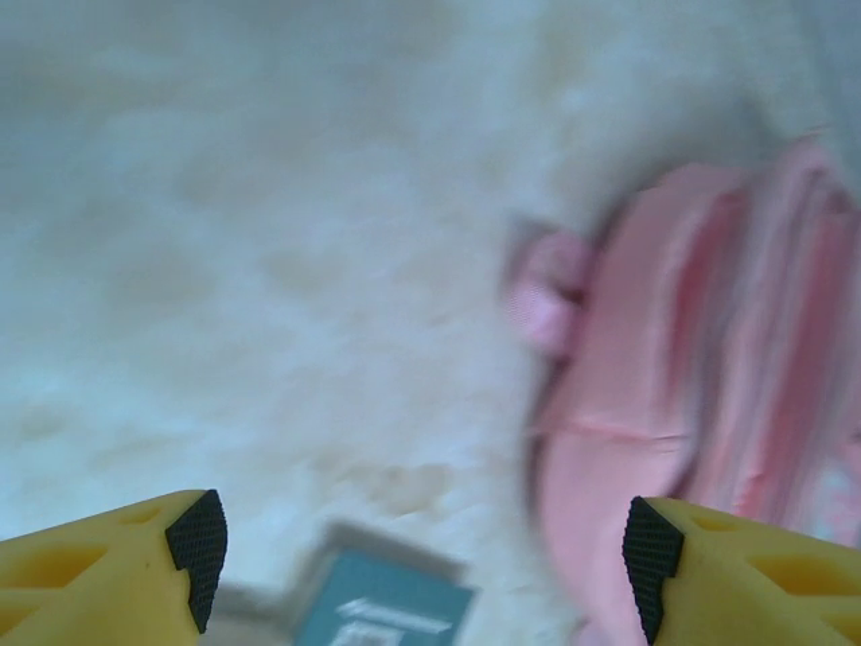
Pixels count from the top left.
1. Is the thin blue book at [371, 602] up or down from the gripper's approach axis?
down
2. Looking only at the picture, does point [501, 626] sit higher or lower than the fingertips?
lower
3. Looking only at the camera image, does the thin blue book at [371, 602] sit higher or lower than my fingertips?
lower
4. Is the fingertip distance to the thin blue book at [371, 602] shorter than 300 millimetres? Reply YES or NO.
YES
